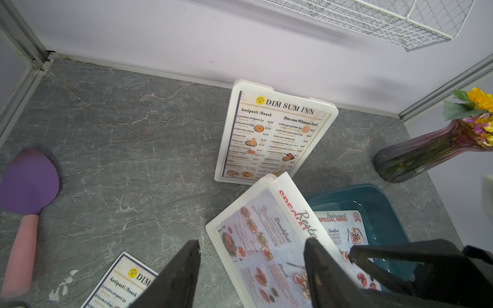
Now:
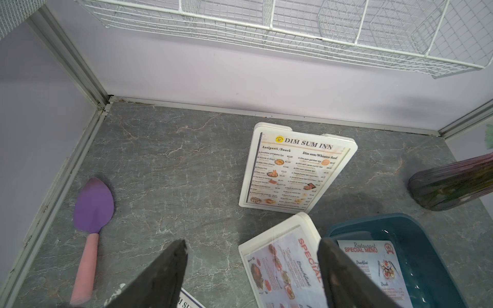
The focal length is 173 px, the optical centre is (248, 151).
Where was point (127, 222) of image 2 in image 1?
[78, 200]
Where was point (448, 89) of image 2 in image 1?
[411, 73]
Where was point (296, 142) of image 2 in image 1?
[278, 104]
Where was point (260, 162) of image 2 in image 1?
[239, 128]
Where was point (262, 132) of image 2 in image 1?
[241, 90]
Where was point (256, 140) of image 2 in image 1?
[235, 101]
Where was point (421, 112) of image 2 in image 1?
[387, 95]
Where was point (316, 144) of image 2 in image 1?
[298, 108]
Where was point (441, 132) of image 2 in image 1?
[400, 116]
